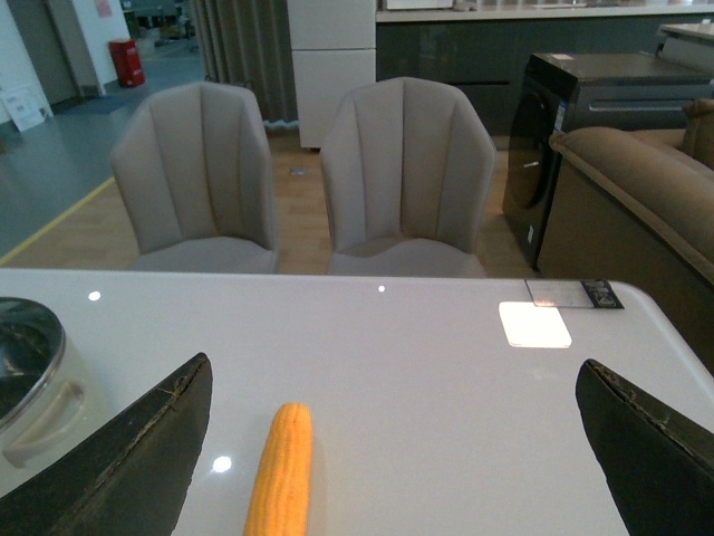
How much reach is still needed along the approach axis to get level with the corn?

6.1 inches from the fingertips.

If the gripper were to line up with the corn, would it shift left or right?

Left, as far as I can tell.

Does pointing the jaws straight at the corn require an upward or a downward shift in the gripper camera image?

Down, toward the corn.

